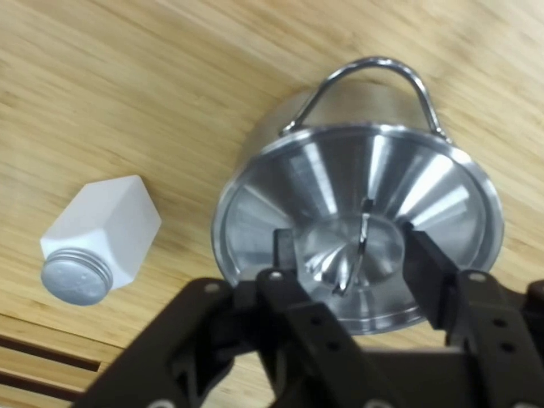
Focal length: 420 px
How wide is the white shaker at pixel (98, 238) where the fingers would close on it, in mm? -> 49 mm.
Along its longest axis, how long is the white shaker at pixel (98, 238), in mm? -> 73 mm.
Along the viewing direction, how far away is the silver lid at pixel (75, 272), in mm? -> 187 mm.
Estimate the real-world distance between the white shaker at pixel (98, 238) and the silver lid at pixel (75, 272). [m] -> 0.018 m.
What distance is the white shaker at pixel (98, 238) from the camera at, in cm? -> 19.2 cm.
